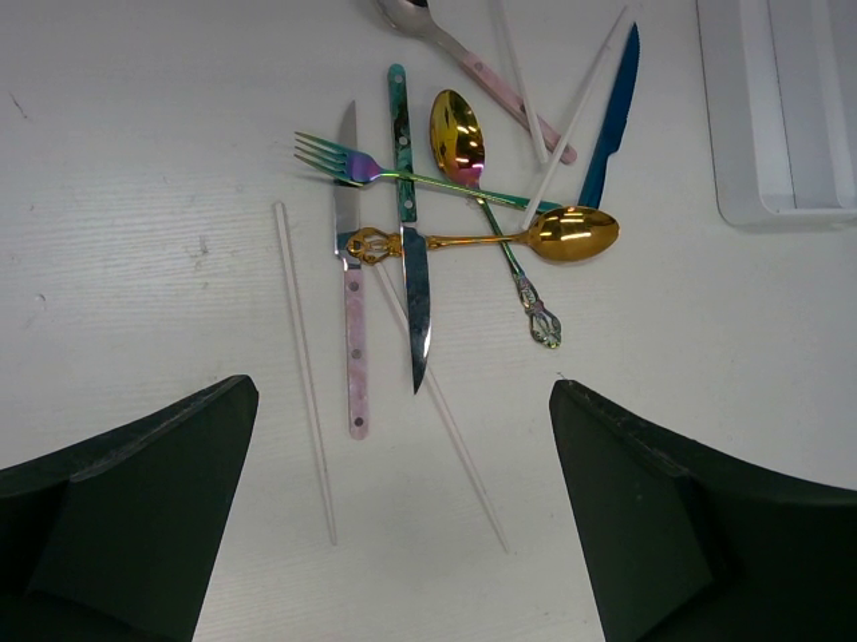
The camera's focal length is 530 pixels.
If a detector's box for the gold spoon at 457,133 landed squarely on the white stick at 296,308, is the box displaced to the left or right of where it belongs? left
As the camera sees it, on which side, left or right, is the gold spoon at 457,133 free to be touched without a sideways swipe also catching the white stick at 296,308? right
